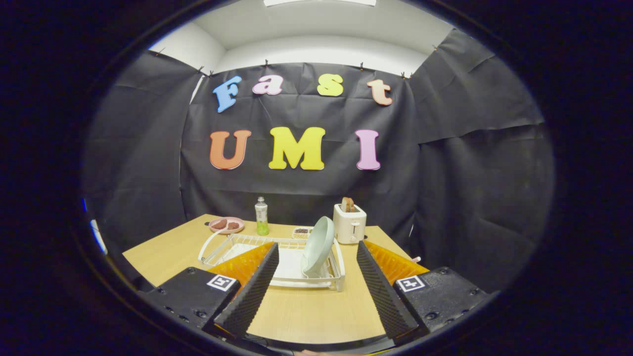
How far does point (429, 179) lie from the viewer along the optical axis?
2.931 ft

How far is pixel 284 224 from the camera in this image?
0.989 m

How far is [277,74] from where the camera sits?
93.3 cm

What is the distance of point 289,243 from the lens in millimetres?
631

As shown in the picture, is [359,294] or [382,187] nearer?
[359,294]

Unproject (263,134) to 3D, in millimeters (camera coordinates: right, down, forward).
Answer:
(-381, -365, 961)

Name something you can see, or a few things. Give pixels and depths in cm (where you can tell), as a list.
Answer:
- clear bottle [261,215]
- small basket-like container [301,231]: 78.6 cm
- pale green plate [317,246]
- wooden tabletop [306,311]
- white toaster [350,223]: 65.1 cm
- small square black-and-white marker [221,282]: 5.5 cm

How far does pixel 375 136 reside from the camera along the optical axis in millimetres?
1012

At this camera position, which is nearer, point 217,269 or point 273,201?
point 217,269

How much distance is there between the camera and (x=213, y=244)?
0.501 metres

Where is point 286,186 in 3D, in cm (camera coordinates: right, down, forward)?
(-21.7, 3.1, 99.0)

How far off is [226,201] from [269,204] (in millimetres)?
317

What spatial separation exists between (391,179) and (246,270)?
3.597ft

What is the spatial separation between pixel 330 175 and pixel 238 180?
60.6 cm

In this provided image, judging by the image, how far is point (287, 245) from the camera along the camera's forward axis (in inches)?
23.54

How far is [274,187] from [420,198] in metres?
1.006

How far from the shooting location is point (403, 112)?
1.005 meters

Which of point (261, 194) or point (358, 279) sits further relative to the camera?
point (261, 194)
